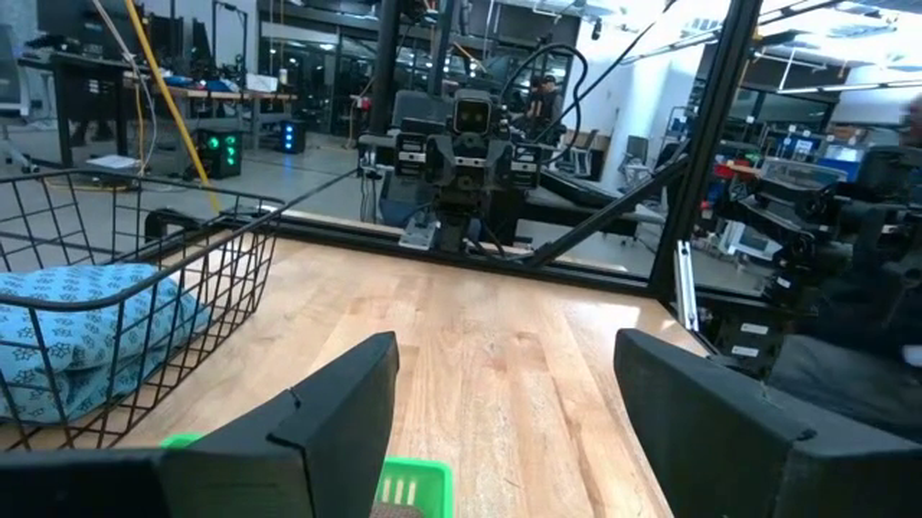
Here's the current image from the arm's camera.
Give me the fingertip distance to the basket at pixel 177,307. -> 35.6 cm
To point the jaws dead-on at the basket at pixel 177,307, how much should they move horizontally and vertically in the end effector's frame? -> 24.2 cm to the left and 10.4 cm down
